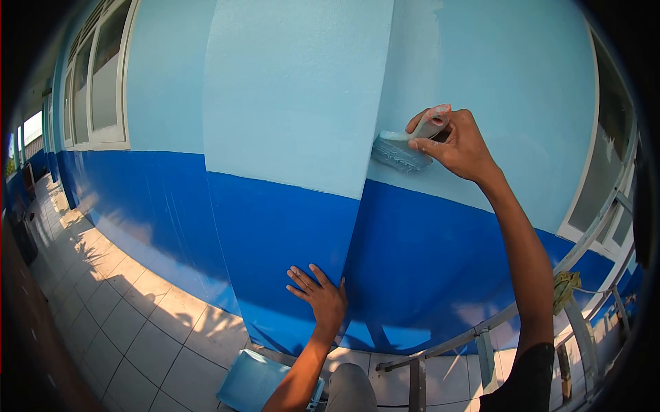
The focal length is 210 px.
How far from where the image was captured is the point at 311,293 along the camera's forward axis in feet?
1.59

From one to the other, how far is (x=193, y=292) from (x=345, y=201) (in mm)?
1055

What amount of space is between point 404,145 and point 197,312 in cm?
117.2

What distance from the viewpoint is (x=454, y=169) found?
0.743ft

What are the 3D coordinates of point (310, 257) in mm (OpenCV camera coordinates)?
(-35, 91, 442)

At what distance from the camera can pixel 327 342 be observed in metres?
0.41

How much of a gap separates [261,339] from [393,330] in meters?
0.57

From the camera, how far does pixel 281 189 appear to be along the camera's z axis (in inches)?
14.74

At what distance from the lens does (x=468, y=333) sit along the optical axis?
0.48 meters

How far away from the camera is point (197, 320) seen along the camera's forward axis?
836 millimetres

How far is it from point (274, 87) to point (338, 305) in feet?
1.52

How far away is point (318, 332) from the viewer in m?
0.43

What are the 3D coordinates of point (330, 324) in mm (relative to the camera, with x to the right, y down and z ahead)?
(7, 255, 445)

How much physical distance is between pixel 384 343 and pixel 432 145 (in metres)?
0.89

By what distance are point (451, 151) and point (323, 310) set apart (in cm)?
42.1

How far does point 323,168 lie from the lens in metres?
0.34

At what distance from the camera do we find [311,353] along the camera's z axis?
0.39 m

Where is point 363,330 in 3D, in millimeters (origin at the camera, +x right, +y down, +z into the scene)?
(148, 475, 765)
